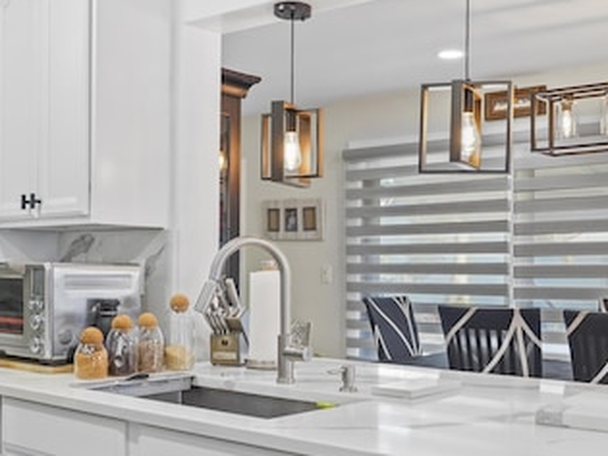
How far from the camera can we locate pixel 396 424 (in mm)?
1813

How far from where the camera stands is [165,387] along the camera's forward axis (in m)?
2.57

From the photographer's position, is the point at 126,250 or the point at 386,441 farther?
the point at 126,250

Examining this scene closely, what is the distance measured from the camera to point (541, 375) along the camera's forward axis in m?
3.71

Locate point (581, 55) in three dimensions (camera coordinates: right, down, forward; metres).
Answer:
(1.57, -0.98, 4.86)

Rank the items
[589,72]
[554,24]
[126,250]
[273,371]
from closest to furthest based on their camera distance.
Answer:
[273,371] → [126,250] → [554,24] → [589,72]

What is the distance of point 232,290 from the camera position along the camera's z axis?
2785mm

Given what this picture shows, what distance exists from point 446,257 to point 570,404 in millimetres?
4046

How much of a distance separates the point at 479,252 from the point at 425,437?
4.15 metres

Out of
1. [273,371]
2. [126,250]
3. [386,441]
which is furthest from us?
[126,250]

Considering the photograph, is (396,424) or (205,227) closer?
(396,424)

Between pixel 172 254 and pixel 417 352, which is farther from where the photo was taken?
pixel 417 352

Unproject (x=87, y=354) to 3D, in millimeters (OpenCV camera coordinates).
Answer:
(-641, 377, 2581)

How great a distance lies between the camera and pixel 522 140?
215 inches

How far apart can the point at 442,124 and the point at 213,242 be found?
3085 mm

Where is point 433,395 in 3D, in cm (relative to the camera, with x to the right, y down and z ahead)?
(33, 42, 217)

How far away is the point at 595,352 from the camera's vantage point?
3.25 m

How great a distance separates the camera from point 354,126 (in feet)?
20.7

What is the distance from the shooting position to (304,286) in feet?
21.6

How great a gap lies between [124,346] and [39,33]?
1159mm

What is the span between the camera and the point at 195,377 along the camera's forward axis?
261 cm

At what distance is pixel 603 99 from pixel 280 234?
274 centimetres

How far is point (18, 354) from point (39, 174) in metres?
0.63
